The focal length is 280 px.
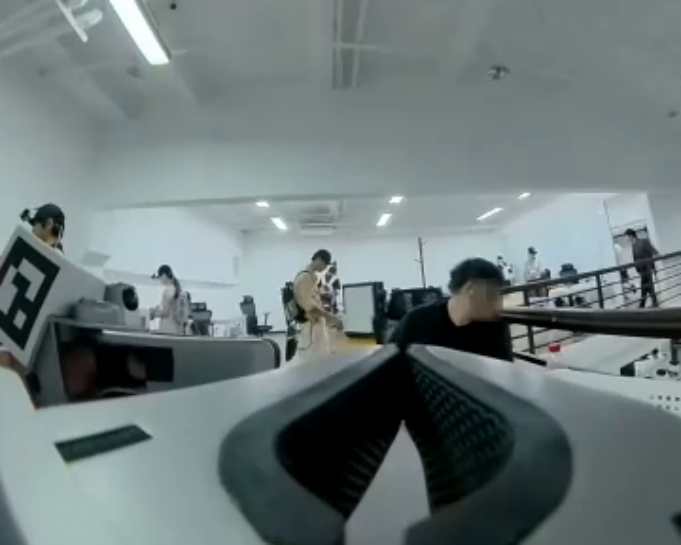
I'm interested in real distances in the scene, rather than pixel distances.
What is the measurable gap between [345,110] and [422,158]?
984 mm

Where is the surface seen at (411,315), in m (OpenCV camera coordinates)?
(0.325, 0.207, 1.323)

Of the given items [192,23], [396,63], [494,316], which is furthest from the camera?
[396,63]

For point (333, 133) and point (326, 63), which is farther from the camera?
point (333, 133)

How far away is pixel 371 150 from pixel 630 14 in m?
3.091

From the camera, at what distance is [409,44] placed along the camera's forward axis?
211.8 centimetres

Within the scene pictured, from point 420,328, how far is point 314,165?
2.080 metres

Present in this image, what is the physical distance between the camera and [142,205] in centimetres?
286.3

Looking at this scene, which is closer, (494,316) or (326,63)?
(494,316)

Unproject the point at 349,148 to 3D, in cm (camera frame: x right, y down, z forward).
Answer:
(5.3, -125.5, 273.5)

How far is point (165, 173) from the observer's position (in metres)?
2.797

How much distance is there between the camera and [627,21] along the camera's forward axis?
1.135m

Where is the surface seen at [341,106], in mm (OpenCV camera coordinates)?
(-52, -1734, 2705)

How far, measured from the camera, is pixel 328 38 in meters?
1.959

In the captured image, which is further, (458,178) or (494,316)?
(458,178)

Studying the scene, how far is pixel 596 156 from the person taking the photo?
2579mm

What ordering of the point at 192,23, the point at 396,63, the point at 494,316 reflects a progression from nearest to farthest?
the point at 494,316 → the point at 192,23 → the point at 396,63

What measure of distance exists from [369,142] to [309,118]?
0.701 m

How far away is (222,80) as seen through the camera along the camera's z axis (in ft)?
8.491

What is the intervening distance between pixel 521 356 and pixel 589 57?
3341 millimetres

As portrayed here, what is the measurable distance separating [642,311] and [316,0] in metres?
2.630

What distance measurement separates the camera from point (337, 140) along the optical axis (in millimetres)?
2731

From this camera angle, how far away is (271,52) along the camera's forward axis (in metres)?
2.229
